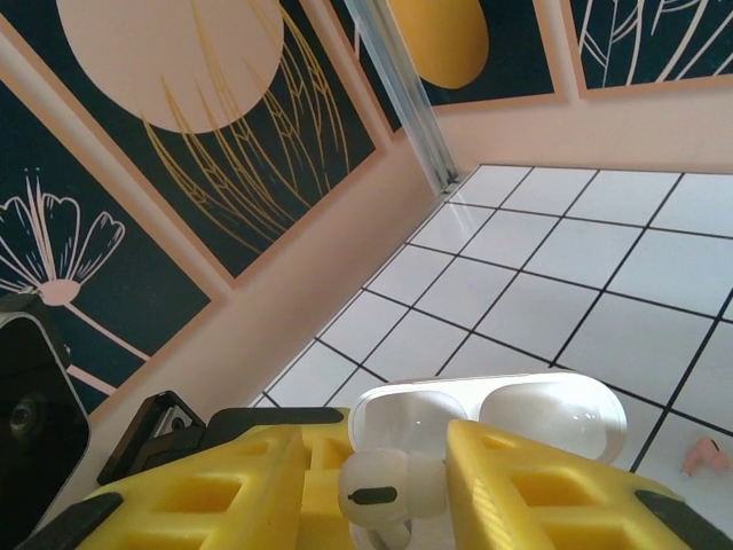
Using a heat-style depth colormap where near is light and far is dark, would the salmon-pink earbud seen at 702,457 or the open lid be the lighter patch? Answer the open lid or the salmon-pink earbud seen at 702,457. The open lid.
If a background remover erased everything farther away than the nearer of the salmon-pink earbud seen at 702,457 and the open lid, would the salmon-pink earbud seen at 702,457 be erased? Yes.
If you packed items into a bag while scanning the picture left to right, would the salmon-pink earbud seen at 702,457 go in after the open lid? Yes.
If a sheet slid horizontally across the camera's lens and covered the open lid before the salmon-pink earbud seen at 702,457, which side did it come in from, left or right? Left.
